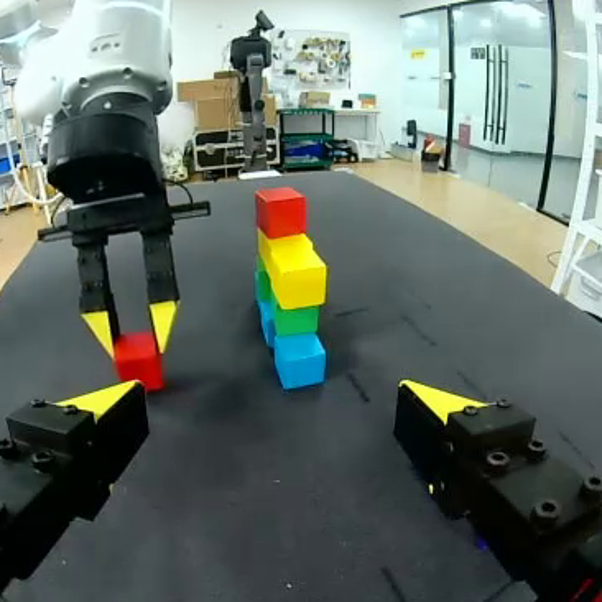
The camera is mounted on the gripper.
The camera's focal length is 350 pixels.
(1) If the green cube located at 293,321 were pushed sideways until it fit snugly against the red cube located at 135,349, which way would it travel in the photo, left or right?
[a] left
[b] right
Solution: a
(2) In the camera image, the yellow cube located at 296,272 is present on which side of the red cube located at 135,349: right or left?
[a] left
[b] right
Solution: b
